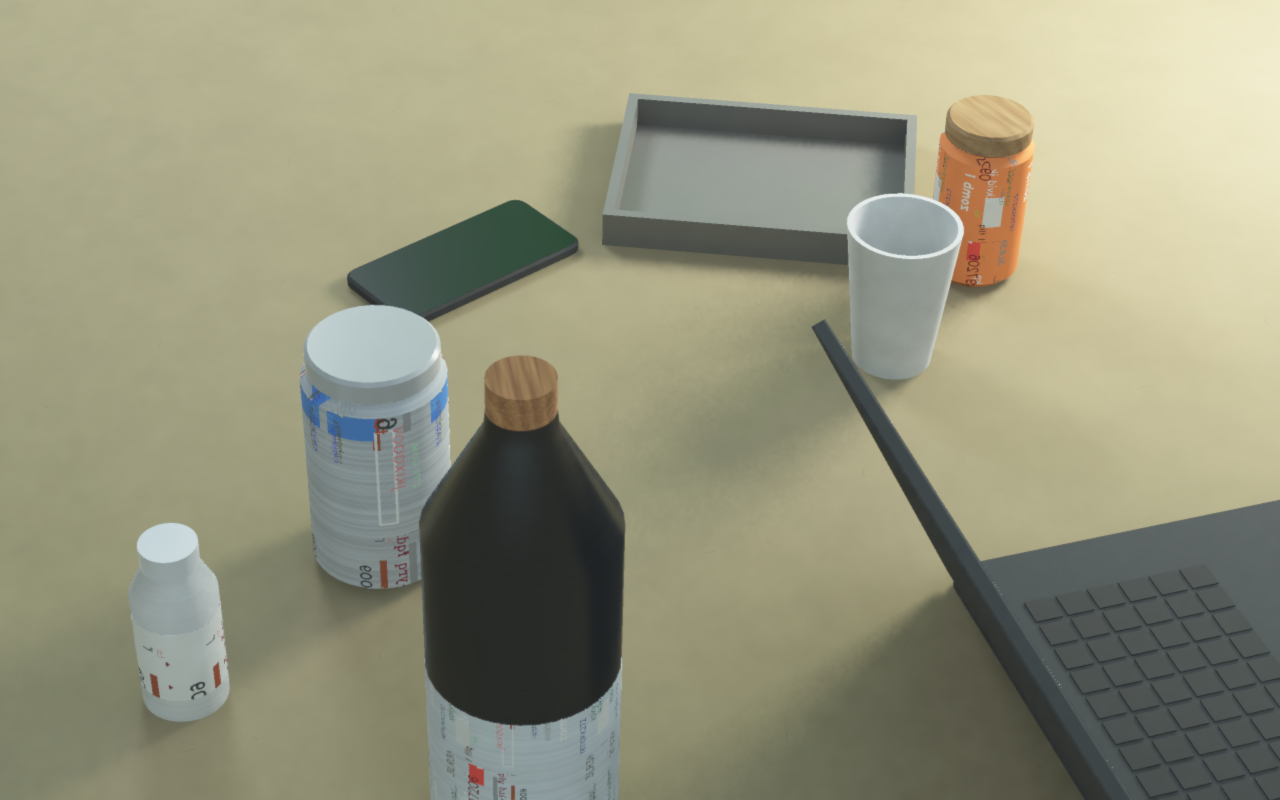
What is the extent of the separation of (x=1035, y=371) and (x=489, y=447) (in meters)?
0.605

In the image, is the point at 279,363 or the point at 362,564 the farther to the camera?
the point at 279,363

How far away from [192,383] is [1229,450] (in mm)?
630

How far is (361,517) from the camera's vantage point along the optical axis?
1.300 metres

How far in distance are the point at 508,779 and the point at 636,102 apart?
0.745m

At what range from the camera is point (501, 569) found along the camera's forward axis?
996 millimetres

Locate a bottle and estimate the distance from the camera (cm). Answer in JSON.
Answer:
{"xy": [522, 606], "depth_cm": 100.2}

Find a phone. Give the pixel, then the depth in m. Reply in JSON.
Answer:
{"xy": [464, 261], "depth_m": 1.576}

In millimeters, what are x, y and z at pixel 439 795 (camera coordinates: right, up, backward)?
(-91, -180, -1104)

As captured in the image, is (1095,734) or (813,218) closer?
(1095,734)

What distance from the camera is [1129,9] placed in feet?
6.169

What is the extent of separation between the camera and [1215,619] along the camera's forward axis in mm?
1318

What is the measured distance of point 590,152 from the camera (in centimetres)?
169.9

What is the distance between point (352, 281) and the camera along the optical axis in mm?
1556

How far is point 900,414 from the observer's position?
147.3cm

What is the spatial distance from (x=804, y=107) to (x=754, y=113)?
35mm

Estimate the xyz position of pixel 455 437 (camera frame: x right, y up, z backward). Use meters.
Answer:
(-0.110, -0.022, -1.446)

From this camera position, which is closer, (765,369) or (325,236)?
(765,369)

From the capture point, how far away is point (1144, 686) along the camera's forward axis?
127.5cm
